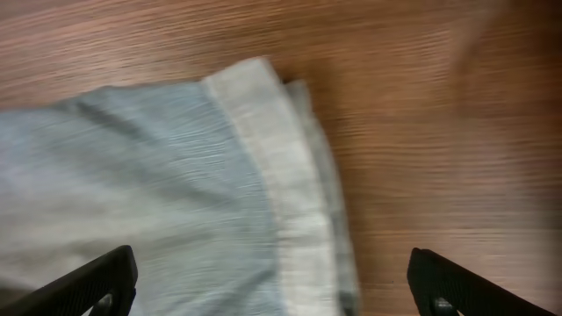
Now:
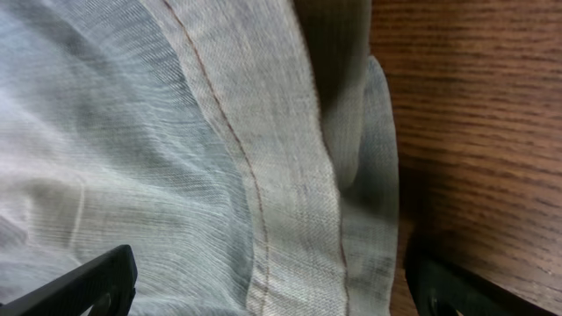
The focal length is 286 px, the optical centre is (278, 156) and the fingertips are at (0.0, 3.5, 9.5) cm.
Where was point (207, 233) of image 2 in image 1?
[233, 233]
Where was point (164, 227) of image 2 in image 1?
[193, 242]
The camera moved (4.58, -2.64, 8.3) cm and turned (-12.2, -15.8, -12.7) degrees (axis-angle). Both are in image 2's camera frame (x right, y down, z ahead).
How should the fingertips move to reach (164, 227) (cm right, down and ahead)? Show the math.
Same point in image 1: (193, 242)
Lens distortion: small
Corrected for the turn = (193, 242) rotated by (12.2, 15.8, 12.7) degrees = (266, 166)
Shift in x = 266 − 164 = 102 px
Pixels from centre = 266 − 278 = -12 px
Depth = (focal length × move right − pixels from centre × move ahead) ÷ shift = (286 × 4.58 − (-12) × 8.3) ÷ 102 = (1309.88 − (-99.6)) ÷ 102 = 1409.48 ÷ 102 = 13.8 cm
Right of the camera = (x − centre x) × depth ÷ focal length = (164 − 278) × 13.8 ÷ 286 = -5.5 cm
Down from the camera = (y − centre y) × depth ÷ focal length = (227 − 156) × 13.8 ÷ 286 = 3.4 cm
From the fingertips = (right, down, depth) − fingertips = (-5.5, 3.4, 13.8) − (0.0, 3.5, 9.5) = (-5.5, -0.1, 4.3) cm
Between the fingers? no
